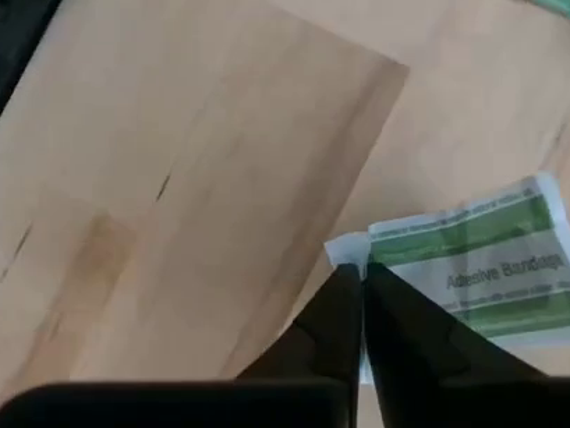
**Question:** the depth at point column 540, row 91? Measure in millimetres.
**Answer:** Maybe 90 millimeters.

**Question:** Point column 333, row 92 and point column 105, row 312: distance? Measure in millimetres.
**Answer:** Estimated: 69 millimeters.

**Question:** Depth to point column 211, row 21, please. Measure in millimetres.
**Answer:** I'd say 98 millimeters.

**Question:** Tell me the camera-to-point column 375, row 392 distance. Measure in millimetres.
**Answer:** Looks like 95 millimeters.

